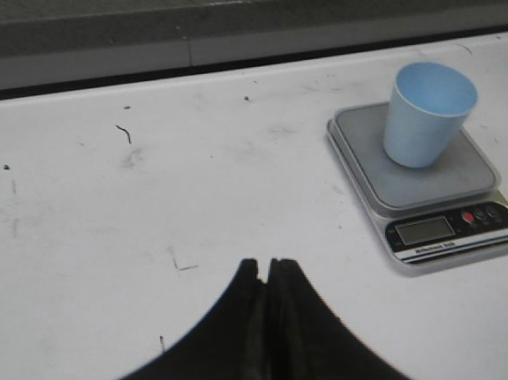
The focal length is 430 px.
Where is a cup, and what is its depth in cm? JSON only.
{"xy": [433, 97], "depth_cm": 43.6}
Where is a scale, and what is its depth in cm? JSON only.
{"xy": [441, 216], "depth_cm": 43.0}
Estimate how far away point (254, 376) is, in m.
0.07
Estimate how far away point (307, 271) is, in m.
0.41
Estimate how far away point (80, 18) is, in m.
0.47
